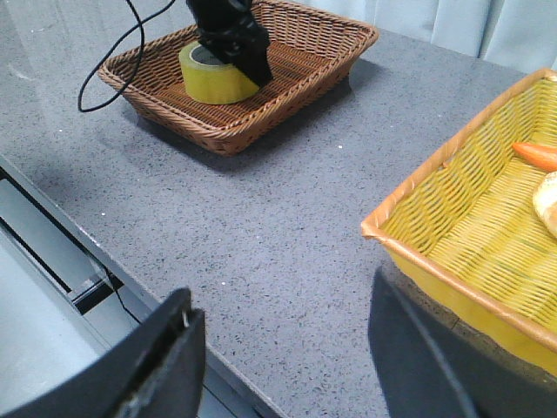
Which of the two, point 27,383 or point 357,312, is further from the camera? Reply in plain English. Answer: point 27,383
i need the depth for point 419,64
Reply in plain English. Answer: That's 69.0cm.
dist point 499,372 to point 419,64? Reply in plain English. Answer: They're about 69.2cm apart.
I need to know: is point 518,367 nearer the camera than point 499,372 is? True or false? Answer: false
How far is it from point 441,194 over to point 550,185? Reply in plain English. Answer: Just about 10.7cm.
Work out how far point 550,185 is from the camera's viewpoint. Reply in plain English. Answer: 41.4cm or so.
